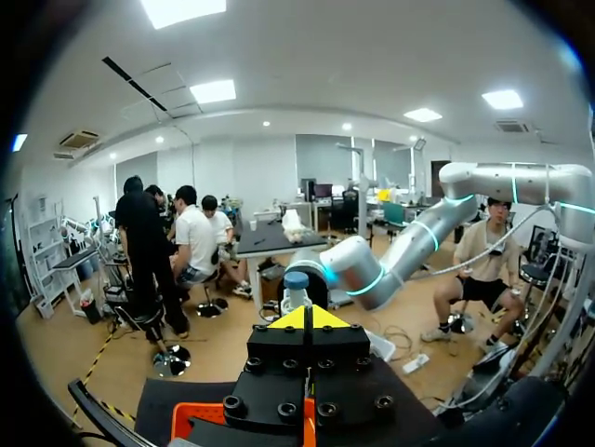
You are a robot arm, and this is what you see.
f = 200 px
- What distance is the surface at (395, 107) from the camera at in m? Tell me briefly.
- The surface at (395, 107) lies at roughly 2.84m from the camera.
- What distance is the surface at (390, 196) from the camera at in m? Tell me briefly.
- The surface at (390, 196) lies at roughly 3.85m from the camera.
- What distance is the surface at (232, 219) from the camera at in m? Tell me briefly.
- The surface at (232, 219) lies at roughly 3.55m from the camera.
